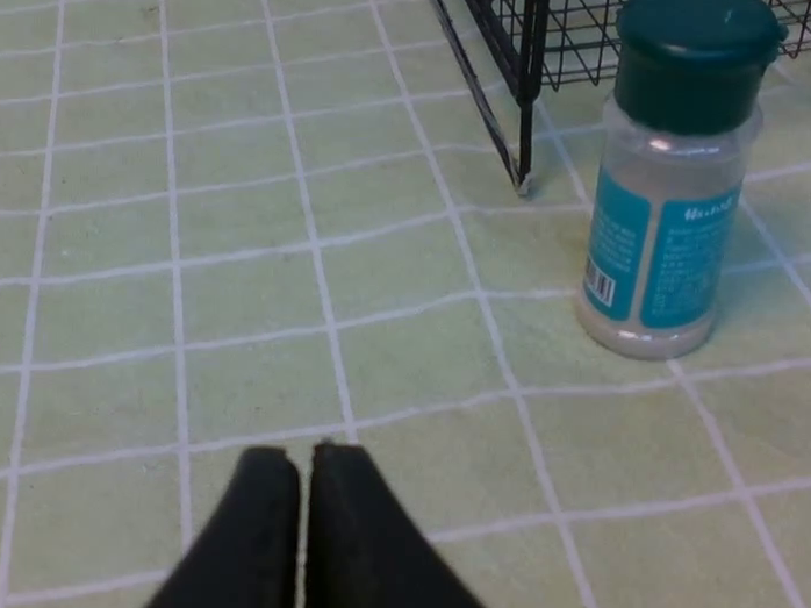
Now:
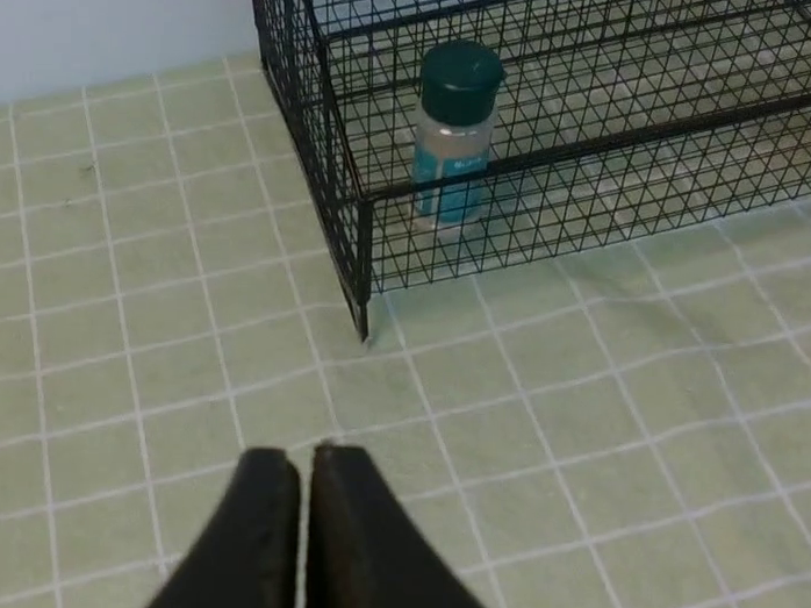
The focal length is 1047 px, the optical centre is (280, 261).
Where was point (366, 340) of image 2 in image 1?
[524, 189]
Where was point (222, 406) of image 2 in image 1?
[301, 259]
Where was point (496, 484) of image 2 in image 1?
[747, 375]
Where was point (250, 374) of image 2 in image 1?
[346, 223]
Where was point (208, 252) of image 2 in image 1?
[299, 91]
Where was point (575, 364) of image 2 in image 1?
out of view
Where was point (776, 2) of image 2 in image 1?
out of view
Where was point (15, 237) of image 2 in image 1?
[44, 72]
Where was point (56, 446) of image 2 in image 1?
[50, 295]
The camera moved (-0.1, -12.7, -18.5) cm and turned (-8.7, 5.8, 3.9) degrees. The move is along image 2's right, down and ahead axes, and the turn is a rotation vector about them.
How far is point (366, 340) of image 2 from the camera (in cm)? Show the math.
Match in image 1: (524, 189)
Lens distortion: small
Corrected for the turn = (524, 189) rotated by (8.7, -5.8, -3.9) degrees = (408, 16)
Parallax in y = 16 - 340 = -324 px
Pixels from centre = 16 - 261 = -245 px
Depth = (focal length * move down - pixels from centre * move ahead) / parallax = (1047 * (-12.7) - (-245) * (-18.5)) / (-324) = (-13296.9 - 4532.5) / (-324) = -17829.4 / (-324) = 55.0 cm
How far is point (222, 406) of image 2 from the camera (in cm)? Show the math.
Match in image 1: (301, 259)
Lens distortion: small
Corrected for the turn = (301, 259) rotated by (8.7, -5.8, -3.9) degrees = (189, 101)
Parallax in y = 101 - 406 = -305 px
Pixels from centre = 101 - 261 = -160 px
Depth = (focal length * move down - pixels from centre * move ahead) / parallax = (1047 * (-12.7) - (-160) * (-18.5)) / (-305) = (-13296.9 - 2960) / (-305) = -16256.9 / (-305) = 53.3 cm
